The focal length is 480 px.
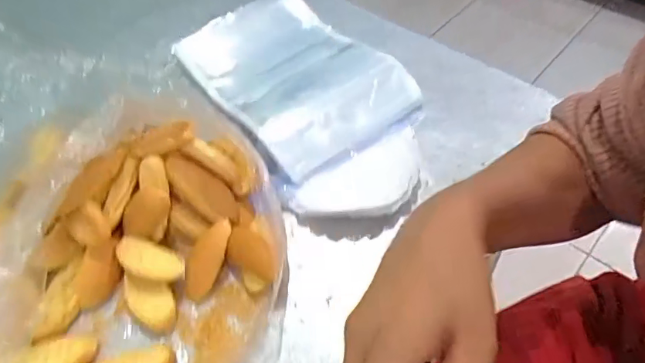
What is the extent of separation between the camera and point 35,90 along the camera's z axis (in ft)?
1.739

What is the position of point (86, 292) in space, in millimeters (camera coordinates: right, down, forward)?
(-224, 105, 470)

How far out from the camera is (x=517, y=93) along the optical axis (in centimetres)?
59.4

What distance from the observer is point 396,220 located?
19.80 inches

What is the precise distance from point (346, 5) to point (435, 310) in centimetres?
57.9

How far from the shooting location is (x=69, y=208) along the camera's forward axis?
0.477m

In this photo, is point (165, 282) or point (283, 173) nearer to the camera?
point (165, 282)

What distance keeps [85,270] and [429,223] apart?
354 millimetres

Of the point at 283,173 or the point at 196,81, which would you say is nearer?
the point at 283,173

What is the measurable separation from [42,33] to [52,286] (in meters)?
1.335

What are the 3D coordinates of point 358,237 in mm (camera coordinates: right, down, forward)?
(37, 58, 504)

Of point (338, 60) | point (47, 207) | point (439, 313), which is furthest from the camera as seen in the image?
point (338, 60)

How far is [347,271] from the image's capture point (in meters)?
0.484

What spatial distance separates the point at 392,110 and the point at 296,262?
0.721ft

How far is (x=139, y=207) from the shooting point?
486 mm

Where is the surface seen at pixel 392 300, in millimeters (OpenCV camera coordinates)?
(34, 58, 240)

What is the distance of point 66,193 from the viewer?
1.536ft

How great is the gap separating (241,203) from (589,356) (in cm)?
34.5

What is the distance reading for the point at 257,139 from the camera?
54.3 centimetres

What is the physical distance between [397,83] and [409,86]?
0.054ft

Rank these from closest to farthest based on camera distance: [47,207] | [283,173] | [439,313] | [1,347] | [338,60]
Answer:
[439,313] < [1,347] < [47,207] < [283,173] < [338,60]

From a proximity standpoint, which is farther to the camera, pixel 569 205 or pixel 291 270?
pixel 291 270

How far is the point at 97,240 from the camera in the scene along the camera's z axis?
47.6 centimetres
